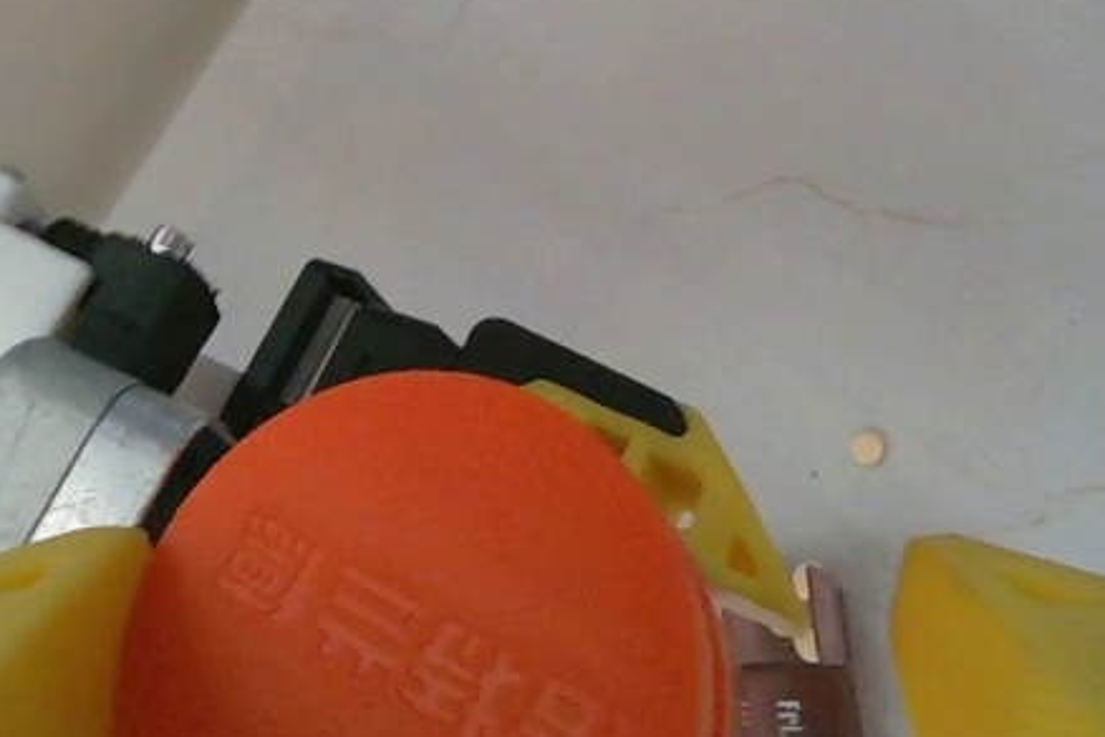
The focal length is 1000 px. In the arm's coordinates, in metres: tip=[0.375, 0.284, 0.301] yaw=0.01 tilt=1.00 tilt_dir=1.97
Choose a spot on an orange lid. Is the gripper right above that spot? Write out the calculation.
Orange lid: pixel (422, 614)
Spot straight below the gripper: (529, 579)
Error right in the image ≈ 0.002 m
Error up in the image ≈ -0.004 m
Image right, in the arm's axes = (cos(yaw), sin(yaw)) = (cos(0.01), sin(0.01)) = (1.000, 0.010)
Image up, in the arm's axes = (-sin(yaw), cos(yaw)) = (-0.010, 1.000)
Move = error right × image right + error up × image up = 0.002 × (1.000, 0.010) + (-0.004) × (-0.010, 1.000) = (0.002, -0.004) m
New position = tip + move = (0.375, 0.284) + (0.002, -0.004) = (0.377, 0.280) m
Distance to move = √(0.002² + (-0.004)²) = 0.004 m
Lined up (within 0.02 m)? 0.004 < 0.02, so yes
